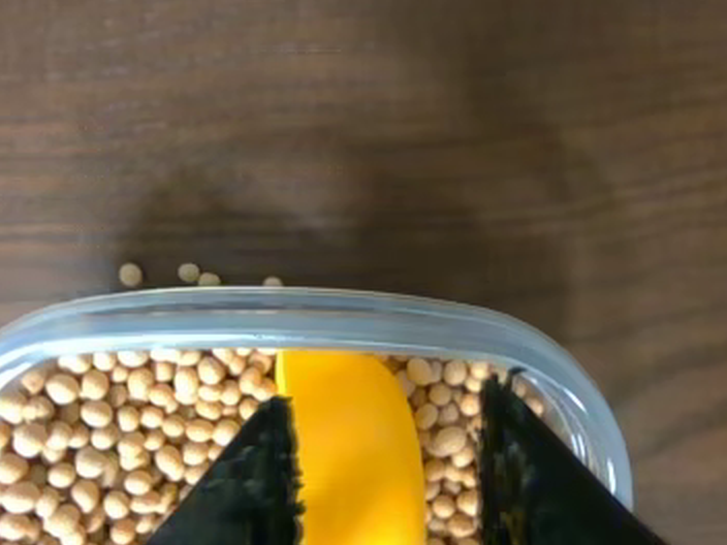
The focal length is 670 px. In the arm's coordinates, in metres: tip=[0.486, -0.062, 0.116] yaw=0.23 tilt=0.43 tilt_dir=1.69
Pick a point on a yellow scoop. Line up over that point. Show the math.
Yellow scoop: at (358, 446)
Spot straight below the gripper: (354, 366)
Error right in the image ≈ 0.000 m
Error up in the image ≈ -0.016 m
Image right, in the arm's axes = (cos(yaw), sin(yaw)) = (cos(0.23), sin(0.23)) = (0.974, 0.228)
Image up, in the arm's axes = (-sin(yaw), cos(yaw)) = (-0.228, 0.974)
Move = error right · image right + error up · image up = 0.000 · (0.974, 0.228) + (-0.016) · (-0.228, 0.974) = (0.004, -0.016) m
Goal = tip + move = (0.486, -0.062) + (0.004, -0.016) = (0.490, -0.078) m
Length of the move = √(0.004² + (-0.016)²) = 0.016 m
Lined up already (within 0.02 m)? 0.016 < 0.02, so yes
